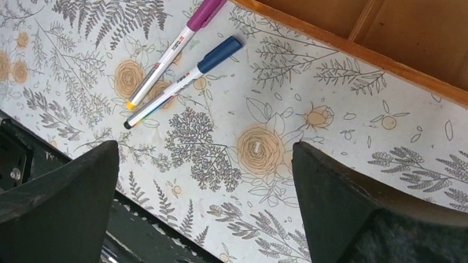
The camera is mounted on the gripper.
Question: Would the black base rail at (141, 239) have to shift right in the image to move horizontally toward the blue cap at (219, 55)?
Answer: Yes.

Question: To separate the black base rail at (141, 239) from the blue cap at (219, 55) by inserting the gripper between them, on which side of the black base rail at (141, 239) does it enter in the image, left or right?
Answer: Right.

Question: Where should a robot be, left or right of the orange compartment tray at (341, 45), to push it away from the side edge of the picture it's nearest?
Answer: Right.

